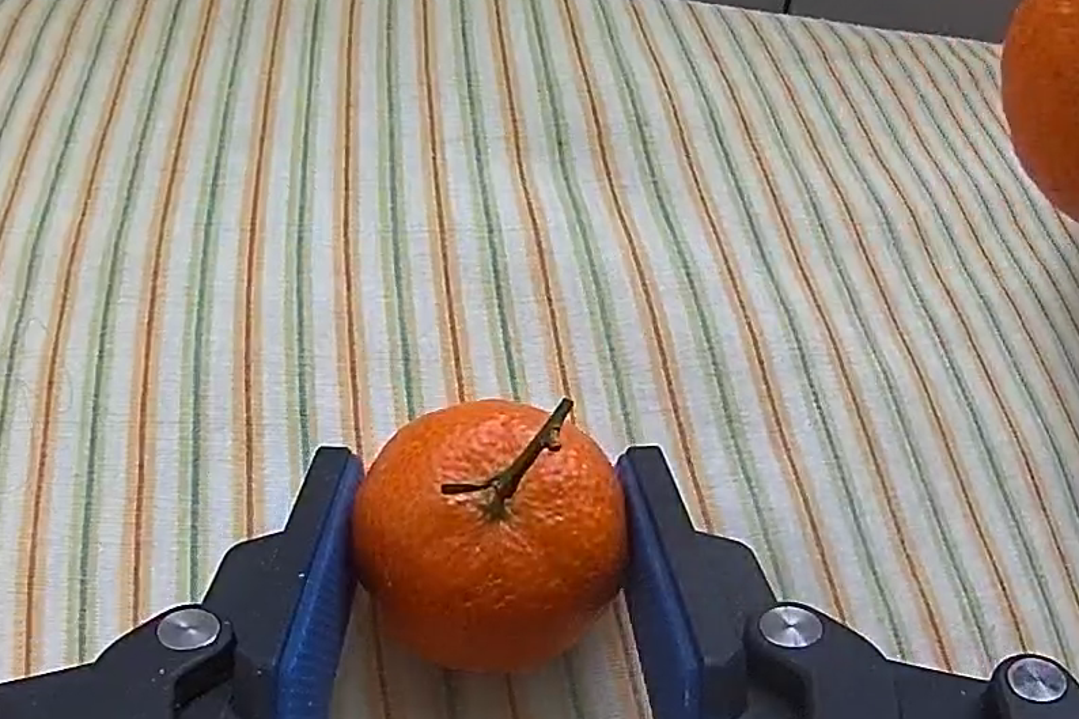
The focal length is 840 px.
Width-wise, the stemmed mandarin at <492, 538> comes in at 3.5 cm.
The z-distance from the camera to the stemmed mandarin at <492, 538> is 9.4 cm.
From the stemmed mandarin at <492, 538> to the striped tablecloth at <233, 235> it is 8.8 cm.
